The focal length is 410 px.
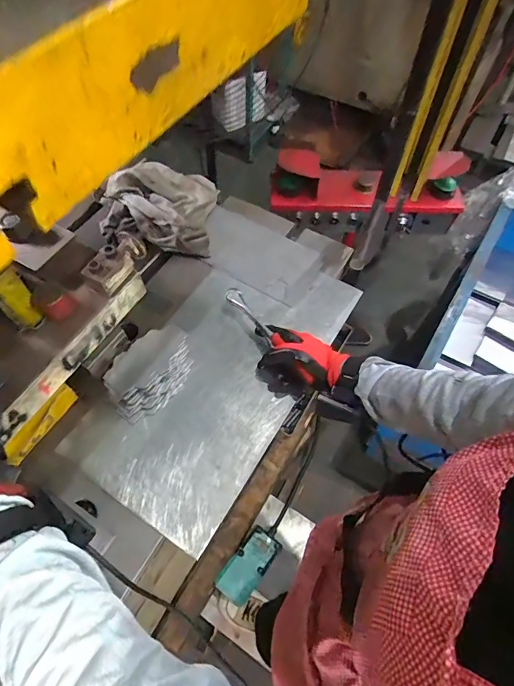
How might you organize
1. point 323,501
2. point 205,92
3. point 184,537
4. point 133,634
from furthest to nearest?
point 323,501 → point 184,537 → point 205,92 → point 133,634

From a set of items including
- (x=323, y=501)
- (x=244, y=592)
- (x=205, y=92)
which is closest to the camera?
(x=205, y=92)

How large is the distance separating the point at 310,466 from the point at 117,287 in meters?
1.211

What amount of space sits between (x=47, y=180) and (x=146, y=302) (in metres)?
0.458

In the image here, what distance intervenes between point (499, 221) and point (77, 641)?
64.24 inches

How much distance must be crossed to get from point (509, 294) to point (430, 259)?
1.019 ft

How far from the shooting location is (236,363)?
0.664 metres

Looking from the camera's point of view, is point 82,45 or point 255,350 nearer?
point 82,45

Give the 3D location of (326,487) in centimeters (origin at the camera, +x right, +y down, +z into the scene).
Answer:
(22.6, 47.2, 133.0)

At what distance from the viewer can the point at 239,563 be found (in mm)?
1157

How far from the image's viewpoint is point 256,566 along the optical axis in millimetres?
1173

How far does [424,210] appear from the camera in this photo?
123.2 centimetres

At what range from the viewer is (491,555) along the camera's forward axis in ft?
0.713

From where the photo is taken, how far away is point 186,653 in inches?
44.53

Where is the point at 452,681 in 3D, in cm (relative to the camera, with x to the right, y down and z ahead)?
(9.0, 15.6, 18.8)

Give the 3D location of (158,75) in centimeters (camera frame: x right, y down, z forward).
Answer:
(-7.0, -19.2, 29.2)

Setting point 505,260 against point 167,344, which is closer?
point 167,344

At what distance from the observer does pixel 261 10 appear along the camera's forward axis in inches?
13.95

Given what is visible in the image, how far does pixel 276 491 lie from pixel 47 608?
48.03 inches

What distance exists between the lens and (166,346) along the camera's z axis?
63.7cm

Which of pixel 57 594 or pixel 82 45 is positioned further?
pixel 57 594

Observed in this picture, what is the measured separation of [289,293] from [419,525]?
0.512 m

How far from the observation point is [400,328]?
6.423 ft
